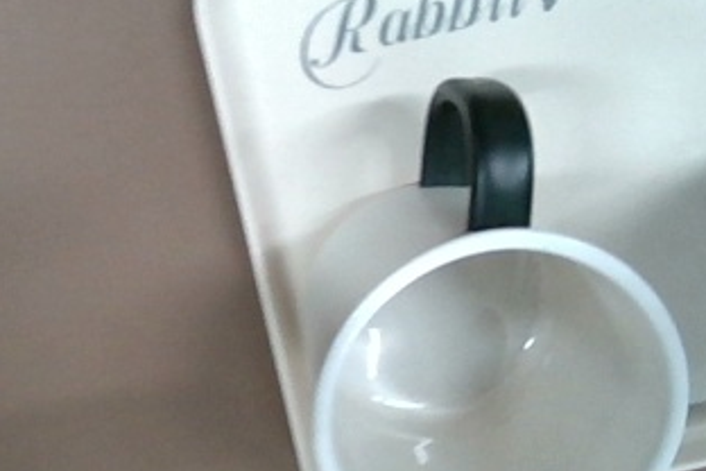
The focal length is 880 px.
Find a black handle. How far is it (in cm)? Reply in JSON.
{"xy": [480, 136], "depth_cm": 21.5}
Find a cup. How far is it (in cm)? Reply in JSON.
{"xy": [501, 367], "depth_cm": 30.5}
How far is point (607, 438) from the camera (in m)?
0.245
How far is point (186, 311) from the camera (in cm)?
30.2
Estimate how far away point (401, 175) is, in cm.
28.9
